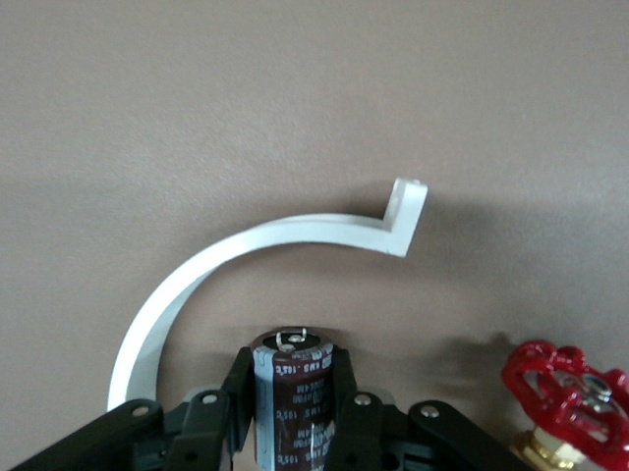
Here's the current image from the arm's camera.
closer to camera: pixel <355, 327> or the red-handled brass valve at <565, 397>? Answer in a sentence.
=> Measured from the camera, the closer of pixel <355, 327> and the red-handled brass valve at <565, 397> is the red-handled brass valve at <565, 397>.
From where this photo was taken, how far away is pixel <549, 93>? Answer in a sentence.
=> Seen from the camera, pixel <549, 93> lies at a depth of 5.8 inches.
How far into the scene is pixel <297, 342>, counting from the camera? Answer in a sentence.
=> The range from the camera to pixel <297, 342> is 5.7 inches.
Distance of pixel <120, 430> from the lens? Answer in a sentence.
=> Looking through the camera, pixel <120, 430> is about 4.0 inches away.
What depth does the camera see pixel <576, 327> at? Answer in a sentence.
=> The z-distance from the camera to pixel <576, 327> is 6.0 inches.
